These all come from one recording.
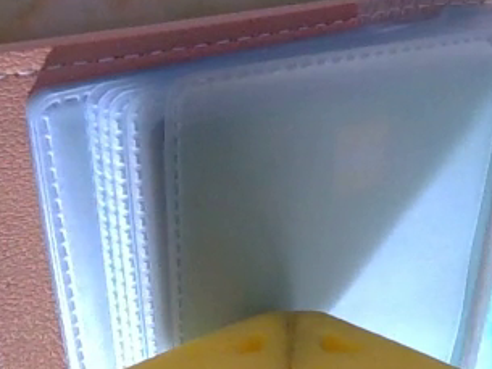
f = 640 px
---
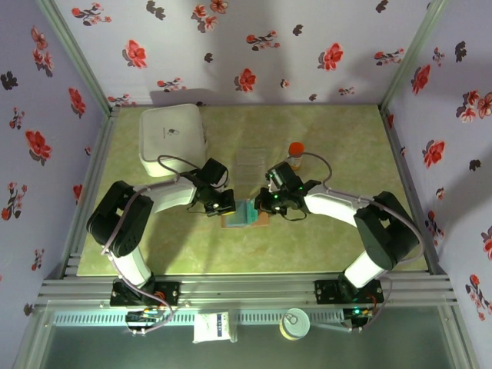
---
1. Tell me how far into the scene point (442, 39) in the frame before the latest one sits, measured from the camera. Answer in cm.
8.4
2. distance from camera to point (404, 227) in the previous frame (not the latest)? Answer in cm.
9.6
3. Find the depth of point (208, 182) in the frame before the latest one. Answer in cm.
7.9
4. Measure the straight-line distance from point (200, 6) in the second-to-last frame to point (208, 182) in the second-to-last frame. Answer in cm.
2.3
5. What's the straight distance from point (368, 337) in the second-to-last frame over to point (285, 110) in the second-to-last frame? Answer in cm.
3.1
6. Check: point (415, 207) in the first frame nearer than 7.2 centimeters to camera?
no
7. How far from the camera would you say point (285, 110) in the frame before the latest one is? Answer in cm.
7.9
